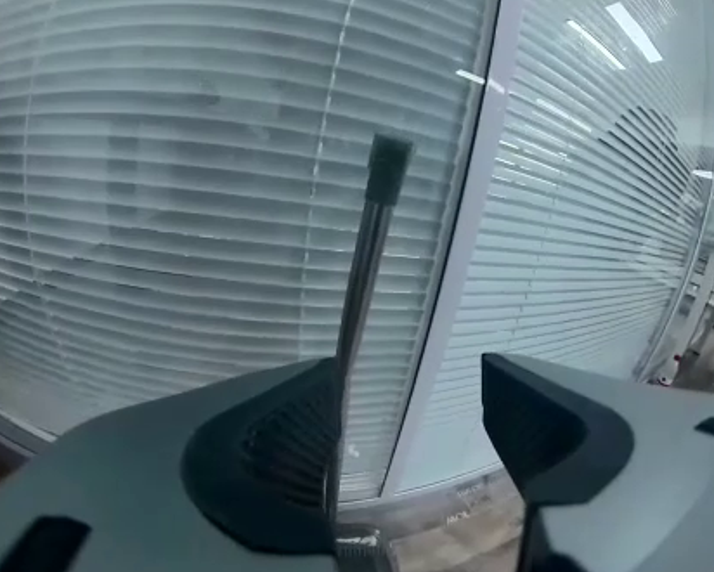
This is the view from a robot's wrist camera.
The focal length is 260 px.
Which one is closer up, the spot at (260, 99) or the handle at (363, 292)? The handle at (363, 292).
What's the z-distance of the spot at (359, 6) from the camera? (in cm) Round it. 16 cm.
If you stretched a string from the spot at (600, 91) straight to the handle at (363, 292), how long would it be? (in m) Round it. 0.46 m.
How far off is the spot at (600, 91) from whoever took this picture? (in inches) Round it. 8 in.
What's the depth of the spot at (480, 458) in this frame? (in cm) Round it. 55 cm.
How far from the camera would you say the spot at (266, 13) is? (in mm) 160 mm.
